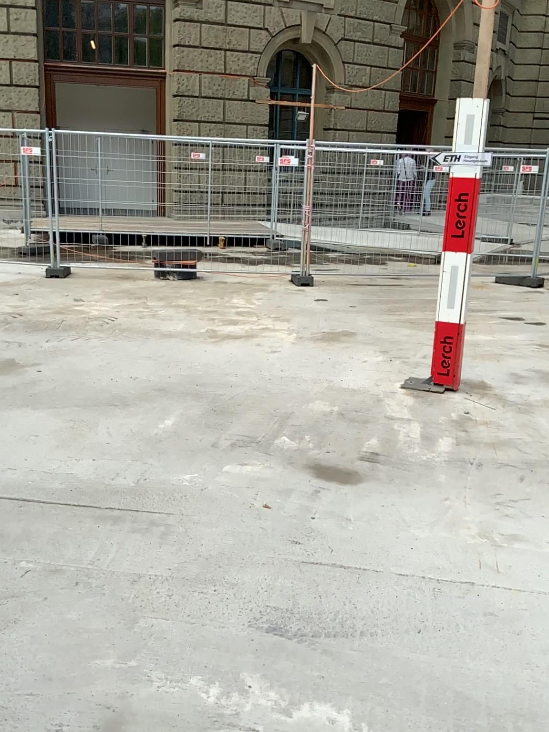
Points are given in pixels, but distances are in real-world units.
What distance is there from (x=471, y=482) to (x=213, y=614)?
178 cm

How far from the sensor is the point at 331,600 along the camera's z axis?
8.88 feet

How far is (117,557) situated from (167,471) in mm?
891

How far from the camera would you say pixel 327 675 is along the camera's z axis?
2298mm

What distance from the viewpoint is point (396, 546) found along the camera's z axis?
313 centimetres

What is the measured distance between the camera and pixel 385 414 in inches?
193

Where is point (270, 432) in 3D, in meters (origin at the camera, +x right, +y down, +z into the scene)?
(-0.02, 0.39, 4.44)

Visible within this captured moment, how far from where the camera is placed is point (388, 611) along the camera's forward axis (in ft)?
8.71

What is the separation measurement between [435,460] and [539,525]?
33.2 inches

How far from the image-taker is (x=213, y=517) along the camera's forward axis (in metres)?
3.31

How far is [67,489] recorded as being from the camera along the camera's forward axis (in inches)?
138

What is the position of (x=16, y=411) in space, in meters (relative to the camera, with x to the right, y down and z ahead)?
(-1.55, 0.27, 4.54)

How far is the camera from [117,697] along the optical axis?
2148 mm

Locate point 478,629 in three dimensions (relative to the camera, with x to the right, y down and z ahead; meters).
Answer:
(0.69, 0.89, 2.57)

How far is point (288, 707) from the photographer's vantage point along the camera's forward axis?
2150 mm
